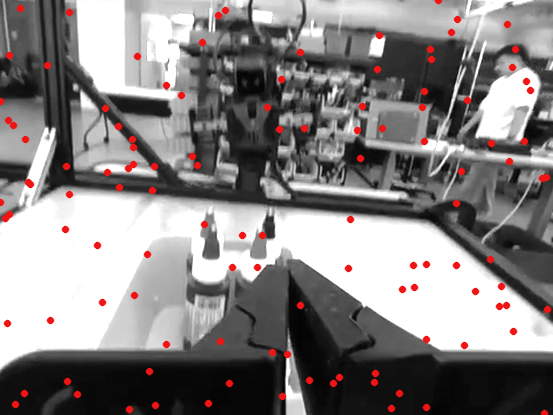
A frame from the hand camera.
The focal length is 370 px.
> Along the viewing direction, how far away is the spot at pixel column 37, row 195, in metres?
0.60 m.
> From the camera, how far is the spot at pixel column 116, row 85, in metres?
4.44 m.
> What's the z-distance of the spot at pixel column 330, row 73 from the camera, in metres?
2.17 m.
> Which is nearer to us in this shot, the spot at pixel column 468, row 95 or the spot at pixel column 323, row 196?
The spot at pixel column 323, row 196.
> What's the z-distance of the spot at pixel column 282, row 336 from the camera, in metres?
0.06 m.
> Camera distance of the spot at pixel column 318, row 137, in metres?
2.25 m.
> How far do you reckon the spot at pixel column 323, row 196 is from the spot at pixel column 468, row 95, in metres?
3.70 m.
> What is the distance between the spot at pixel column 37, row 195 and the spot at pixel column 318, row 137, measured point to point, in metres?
1.81 m.
